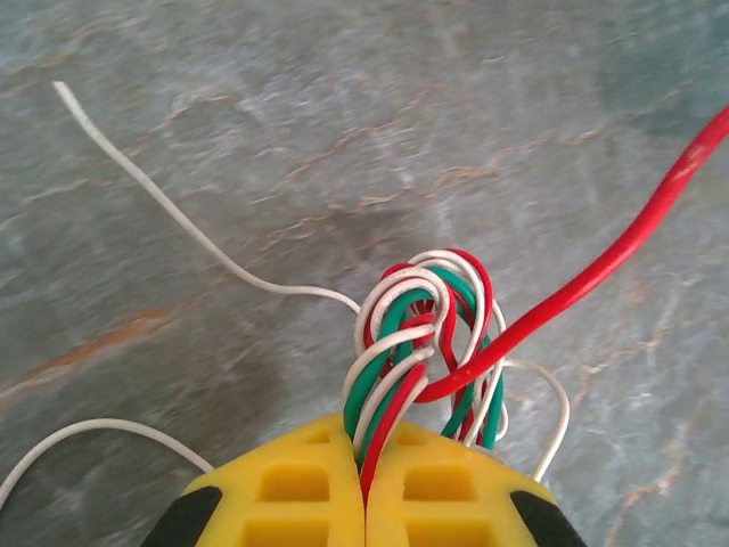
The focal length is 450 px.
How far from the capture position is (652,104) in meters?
0.196

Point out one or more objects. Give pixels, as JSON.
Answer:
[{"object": "cables", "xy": [427, 343]}, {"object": "red wire", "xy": [638, 228]}, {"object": "white wire", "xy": [177, 212]}]

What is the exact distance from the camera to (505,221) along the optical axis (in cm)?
15.2

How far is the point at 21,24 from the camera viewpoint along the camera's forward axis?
87 millimetres

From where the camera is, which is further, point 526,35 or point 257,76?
point 526,35

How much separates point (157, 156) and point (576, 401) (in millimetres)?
166

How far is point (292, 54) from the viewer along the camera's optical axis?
0.114 meters

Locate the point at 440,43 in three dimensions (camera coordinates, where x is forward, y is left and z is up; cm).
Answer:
(13.7, -2.5, 7.1)

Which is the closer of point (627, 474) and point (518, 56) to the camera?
point (518, 56)

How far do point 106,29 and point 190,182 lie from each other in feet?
0.116

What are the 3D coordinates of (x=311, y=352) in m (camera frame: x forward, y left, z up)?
(0.118, 0.012, -0.020)

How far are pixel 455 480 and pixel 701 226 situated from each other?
220mm

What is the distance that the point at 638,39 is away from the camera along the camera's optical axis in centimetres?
19.0

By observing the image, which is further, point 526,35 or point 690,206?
point 690,206

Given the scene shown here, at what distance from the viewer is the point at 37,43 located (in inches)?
3.46

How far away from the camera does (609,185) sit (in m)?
0.181

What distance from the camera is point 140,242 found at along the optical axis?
97mm
